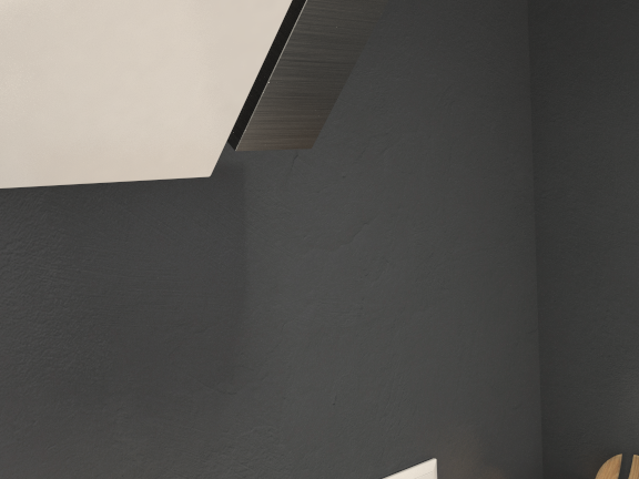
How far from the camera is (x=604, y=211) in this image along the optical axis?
3.65ft

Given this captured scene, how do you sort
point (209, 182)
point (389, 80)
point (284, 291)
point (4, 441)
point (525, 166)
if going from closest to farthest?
point (4, 441) < point (209, 182) < point (284, 291) < point (389, 80) < point (525, 166)

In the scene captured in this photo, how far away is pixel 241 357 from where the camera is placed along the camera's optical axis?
2.86 feet

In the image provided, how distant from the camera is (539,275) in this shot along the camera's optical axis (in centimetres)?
118

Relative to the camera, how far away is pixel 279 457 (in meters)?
0.91

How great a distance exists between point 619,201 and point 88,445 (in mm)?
643

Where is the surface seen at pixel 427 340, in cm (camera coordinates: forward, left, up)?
(105, -12, -11)

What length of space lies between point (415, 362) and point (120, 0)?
566 mm

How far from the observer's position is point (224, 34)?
2.16 feet

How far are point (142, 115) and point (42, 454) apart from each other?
0.87ft

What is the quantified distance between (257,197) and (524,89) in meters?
0.44

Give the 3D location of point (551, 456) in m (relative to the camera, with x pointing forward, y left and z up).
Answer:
(1.20, -0.28, -0.26)

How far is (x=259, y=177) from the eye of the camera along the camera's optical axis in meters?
0.88

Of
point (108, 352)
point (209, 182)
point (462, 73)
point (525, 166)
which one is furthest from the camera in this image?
point (525, 166)

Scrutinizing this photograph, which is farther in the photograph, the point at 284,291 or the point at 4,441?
the point at 284,291

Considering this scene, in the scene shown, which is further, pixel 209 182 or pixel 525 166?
pixel 525 166

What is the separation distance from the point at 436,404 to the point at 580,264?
247 millimetres

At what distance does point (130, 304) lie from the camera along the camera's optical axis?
0.79 metres

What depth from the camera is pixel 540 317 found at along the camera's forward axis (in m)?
1.19

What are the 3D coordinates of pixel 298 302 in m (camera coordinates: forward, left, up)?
(0.92, 0.02, -0.06)

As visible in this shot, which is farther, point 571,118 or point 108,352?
point 571,118

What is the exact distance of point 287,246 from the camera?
905 millimetres

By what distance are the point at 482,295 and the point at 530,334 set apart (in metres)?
0.11
